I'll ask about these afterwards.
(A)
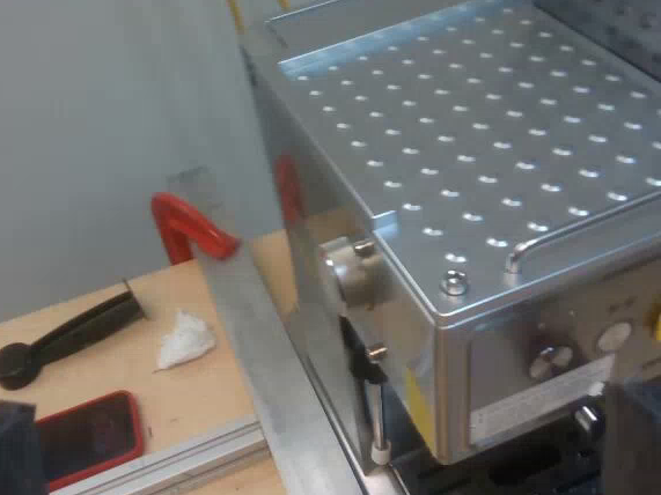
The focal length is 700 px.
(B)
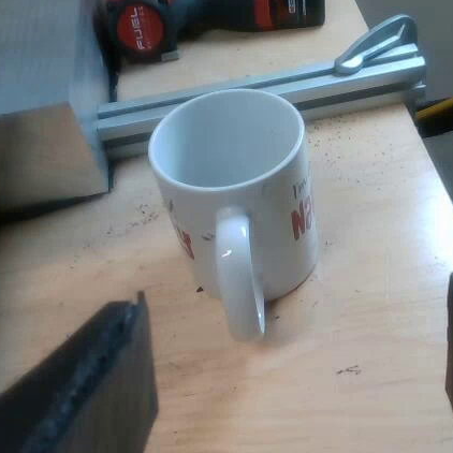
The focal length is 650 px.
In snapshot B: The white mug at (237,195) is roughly 76mm across.
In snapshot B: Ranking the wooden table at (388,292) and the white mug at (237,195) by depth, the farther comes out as the wooden table.
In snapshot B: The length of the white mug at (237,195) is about 121mm.
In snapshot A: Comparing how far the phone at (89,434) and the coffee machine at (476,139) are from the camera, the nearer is the coffee machine.
